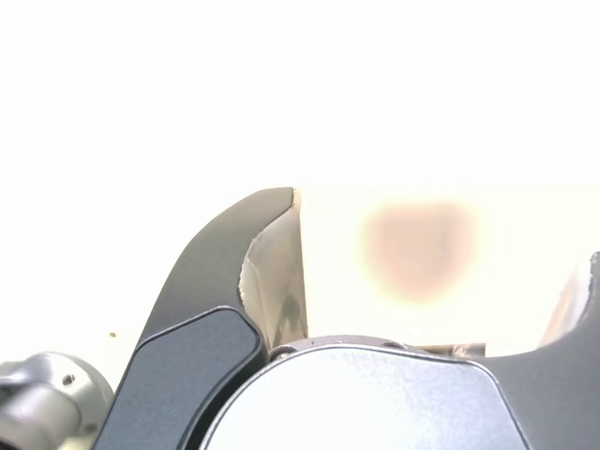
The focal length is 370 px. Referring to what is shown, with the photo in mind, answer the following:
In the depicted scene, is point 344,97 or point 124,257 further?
point 124,257

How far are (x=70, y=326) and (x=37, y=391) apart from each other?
6.4cm

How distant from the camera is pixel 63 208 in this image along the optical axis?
1.001 ft

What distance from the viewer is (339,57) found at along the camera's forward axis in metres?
0.241

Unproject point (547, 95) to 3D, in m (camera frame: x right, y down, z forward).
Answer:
(0.161, -0.084, 0.232)

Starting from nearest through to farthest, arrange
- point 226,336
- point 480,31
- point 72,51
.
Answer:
point 226,336 → point 480,31 → point 72,51

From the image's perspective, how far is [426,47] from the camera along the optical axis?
232 millimetres

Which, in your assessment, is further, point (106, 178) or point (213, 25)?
point (106, 178)

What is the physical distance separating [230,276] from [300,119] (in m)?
0.196

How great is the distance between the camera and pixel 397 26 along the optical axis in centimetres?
23.0

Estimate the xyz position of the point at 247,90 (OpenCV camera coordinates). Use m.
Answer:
(-0.035, -0.094, 0.255)

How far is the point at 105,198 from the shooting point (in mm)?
297

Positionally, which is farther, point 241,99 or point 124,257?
point 124,257

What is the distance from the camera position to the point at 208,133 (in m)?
0.269

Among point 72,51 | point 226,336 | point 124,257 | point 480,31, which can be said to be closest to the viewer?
point 226,336

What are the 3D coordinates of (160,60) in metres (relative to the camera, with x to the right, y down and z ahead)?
(-0.096, -0.116, 0.256)

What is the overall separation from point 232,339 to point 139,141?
0.251 m

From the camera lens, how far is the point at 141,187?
290 millimetres

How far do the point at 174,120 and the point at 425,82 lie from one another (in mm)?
177

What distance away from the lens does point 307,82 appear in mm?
249

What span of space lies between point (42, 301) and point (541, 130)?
0.434m

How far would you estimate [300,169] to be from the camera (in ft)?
0.882

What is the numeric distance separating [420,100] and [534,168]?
92 mm
